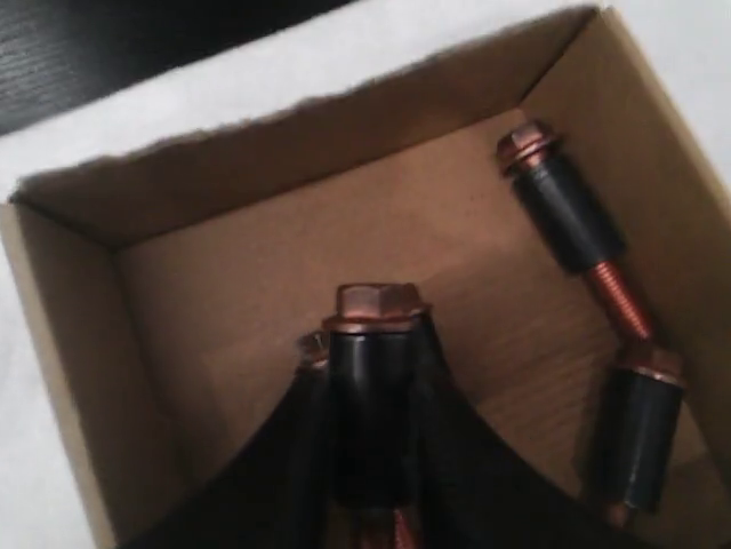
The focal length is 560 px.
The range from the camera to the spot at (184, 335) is 16.0 cm.
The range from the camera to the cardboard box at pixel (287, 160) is 15.6 cm.
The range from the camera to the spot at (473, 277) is 17.4 cm.
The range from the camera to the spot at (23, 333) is 15.6 cm.
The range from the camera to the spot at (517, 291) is 17.4 cm.
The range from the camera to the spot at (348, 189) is 17.6 cm.
